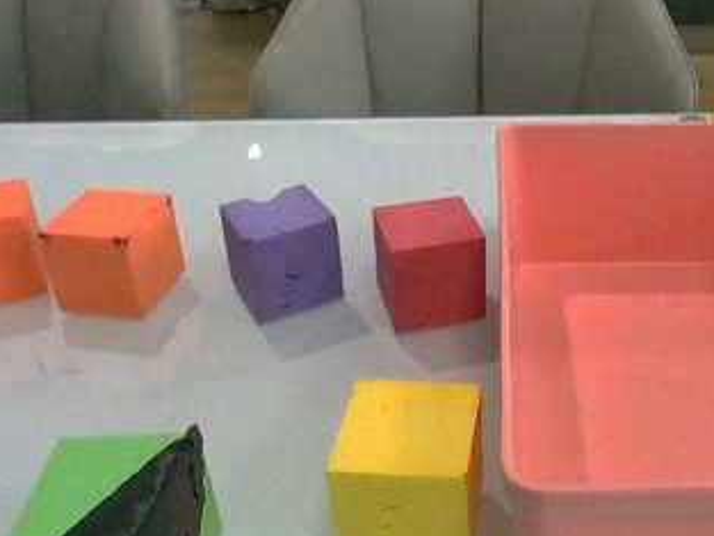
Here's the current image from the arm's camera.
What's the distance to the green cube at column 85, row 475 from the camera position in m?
0.394
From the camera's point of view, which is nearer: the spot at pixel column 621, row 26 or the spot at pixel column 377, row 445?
spot at pixel column 377, row 445
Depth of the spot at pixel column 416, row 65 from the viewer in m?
1.064
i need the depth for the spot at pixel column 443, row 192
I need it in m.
0.739
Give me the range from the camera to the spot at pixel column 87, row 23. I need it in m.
1.084
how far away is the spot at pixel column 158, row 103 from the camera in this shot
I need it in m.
1.030
